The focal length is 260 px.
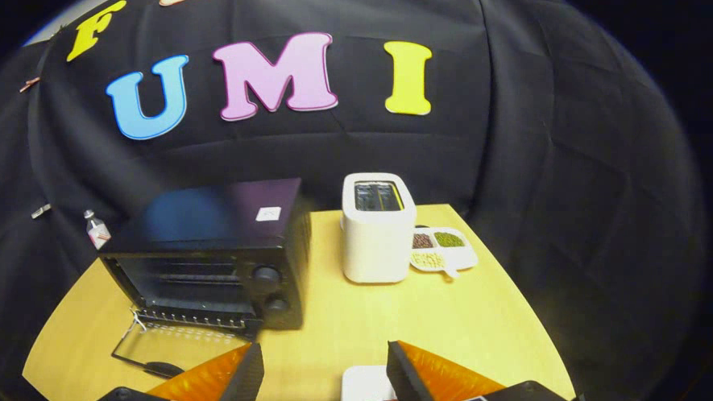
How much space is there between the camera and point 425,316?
38.6 centimetres

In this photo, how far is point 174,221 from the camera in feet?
1.13

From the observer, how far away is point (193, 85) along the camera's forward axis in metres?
0.63

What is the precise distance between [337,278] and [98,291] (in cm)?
63.8

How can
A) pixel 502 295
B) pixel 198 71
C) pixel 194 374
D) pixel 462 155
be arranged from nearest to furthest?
pixel 194 374 → pixel 502 295 → pixel 198 71 → pixel 462 155

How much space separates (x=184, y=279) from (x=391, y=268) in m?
0.40

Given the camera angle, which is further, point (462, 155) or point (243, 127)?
point (462, 155)

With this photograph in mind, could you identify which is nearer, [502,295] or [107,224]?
[502,295]

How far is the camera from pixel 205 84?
2.099 feet

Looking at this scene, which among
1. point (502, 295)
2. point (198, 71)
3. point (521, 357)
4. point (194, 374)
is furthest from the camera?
point (198, 71)

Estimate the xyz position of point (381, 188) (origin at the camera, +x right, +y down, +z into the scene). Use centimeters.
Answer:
(5.0, -2.9, 52.4)

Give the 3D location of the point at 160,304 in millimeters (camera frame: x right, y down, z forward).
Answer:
(-355, 206, 346)

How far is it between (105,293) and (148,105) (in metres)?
0.67

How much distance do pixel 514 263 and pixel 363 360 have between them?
2.881 feet

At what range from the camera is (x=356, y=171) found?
86.4 cm

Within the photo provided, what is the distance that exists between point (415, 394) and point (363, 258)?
37.4 centimetres

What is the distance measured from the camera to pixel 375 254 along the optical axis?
444 mm

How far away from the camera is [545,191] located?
0.76 m

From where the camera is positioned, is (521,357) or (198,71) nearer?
(521,357)

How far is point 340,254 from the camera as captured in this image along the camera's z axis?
0.56m

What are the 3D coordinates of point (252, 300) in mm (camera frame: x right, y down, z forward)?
(-145, 159, 325)

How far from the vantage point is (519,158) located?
83.6cm

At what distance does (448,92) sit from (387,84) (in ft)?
0.73
